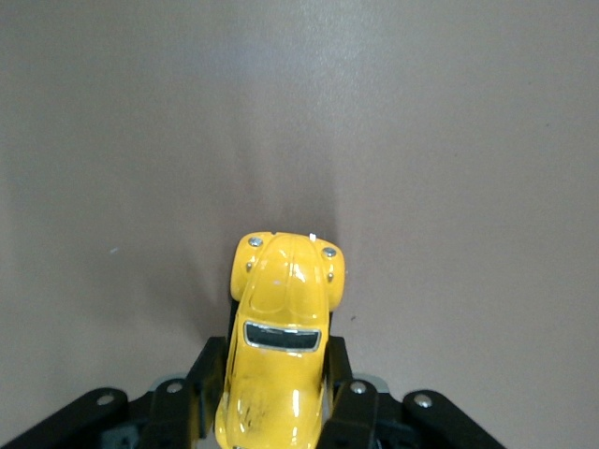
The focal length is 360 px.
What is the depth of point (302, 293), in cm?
13.6
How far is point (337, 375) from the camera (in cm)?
12.6
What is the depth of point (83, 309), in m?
0.160
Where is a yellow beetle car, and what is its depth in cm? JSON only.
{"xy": [287, 276], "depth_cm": 13.6}
